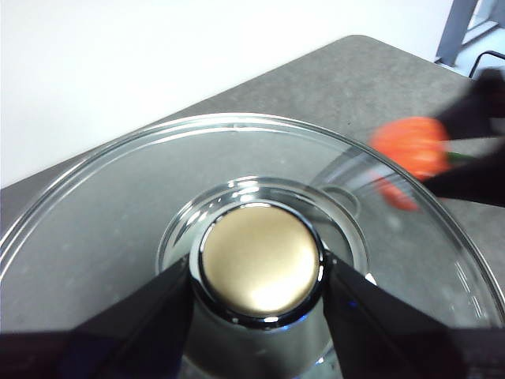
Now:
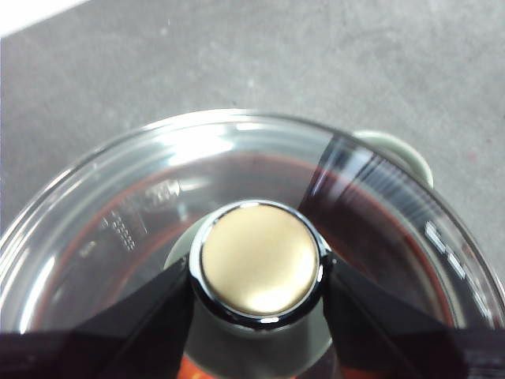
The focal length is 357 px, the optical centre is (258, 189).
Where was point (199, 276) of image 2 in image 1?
moved
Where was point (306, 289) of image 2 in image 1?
moved
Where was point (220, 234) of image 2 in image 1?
moved
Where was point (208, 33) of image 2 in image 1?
hidden
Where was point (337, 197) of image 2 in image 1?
[316, 215]
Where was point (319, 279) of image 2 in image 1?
moved
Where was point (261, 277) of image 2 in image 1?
moved
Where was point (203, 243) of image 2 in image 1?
moved
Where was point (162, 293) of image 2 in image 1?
on the gripper
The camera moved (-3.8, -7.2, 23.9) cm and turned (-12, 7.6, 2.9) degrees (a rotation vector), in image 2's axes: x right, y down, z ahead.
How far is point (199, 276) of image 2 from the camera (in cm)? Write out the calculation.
Same point in image 1: it moved, so can't triangulate
Depth by eye ~ 11.4 cm
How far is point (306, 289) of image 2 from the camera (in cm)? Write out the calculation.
Same point in image 1: it moved, so can't triangulate
Depth by eye ~ 11.2 cm
